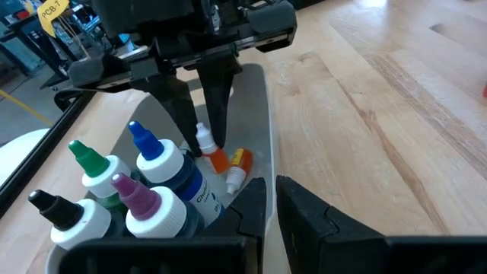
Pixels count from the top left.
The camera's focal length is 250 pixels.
1. Moving the small orange bottle at (242, 160) only sideways to close the gap with the white cap at (160, 168), does it go left or right?
Left.
2. To set a sponge in the same half of the image as the white cap at (160, 168), should the robot put it in the right or left half?
Left.
